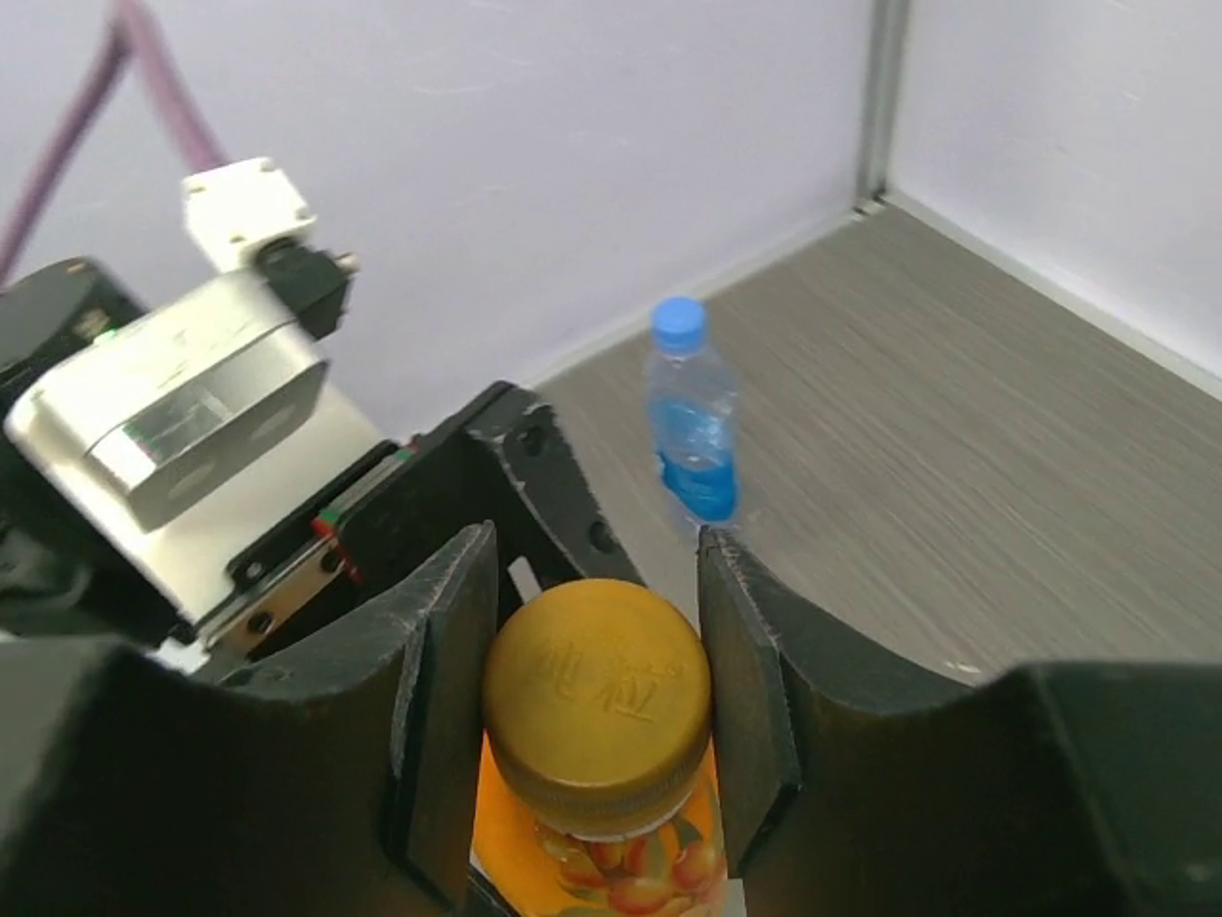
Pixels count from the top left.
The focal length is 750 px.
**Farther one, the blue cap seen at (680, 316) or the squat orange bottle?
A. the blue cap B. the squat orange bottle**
A. the blue cap

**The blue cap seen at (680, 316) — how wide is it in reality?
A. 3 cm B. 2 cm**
A. 3 cm

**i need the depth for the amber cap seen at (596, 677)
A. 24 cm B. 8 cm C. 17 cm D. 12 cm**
D. 12 cm

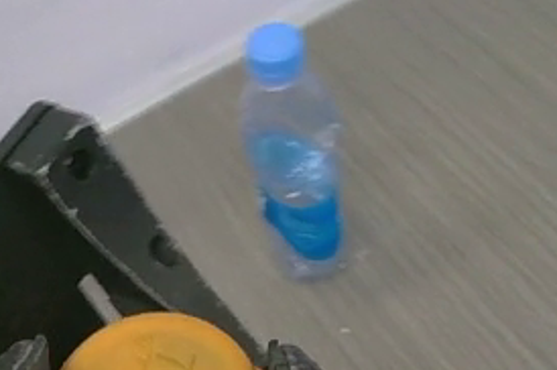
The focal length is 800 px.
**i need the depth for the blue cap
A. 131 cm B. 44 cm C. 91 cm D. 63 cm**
B. 44 cm

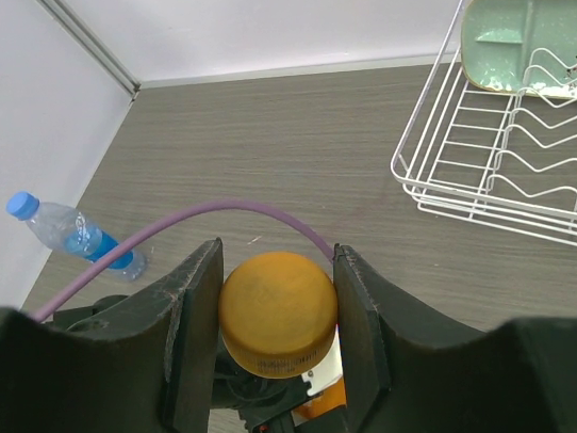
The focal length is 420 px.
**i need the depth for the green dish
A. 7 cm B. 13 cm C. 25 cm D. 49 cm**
D. 49 cm

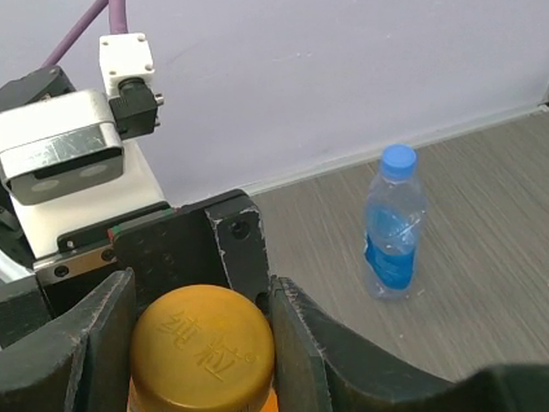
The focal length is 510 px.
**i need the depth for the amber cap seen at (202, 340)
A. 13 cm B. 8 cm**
A. 13 cm

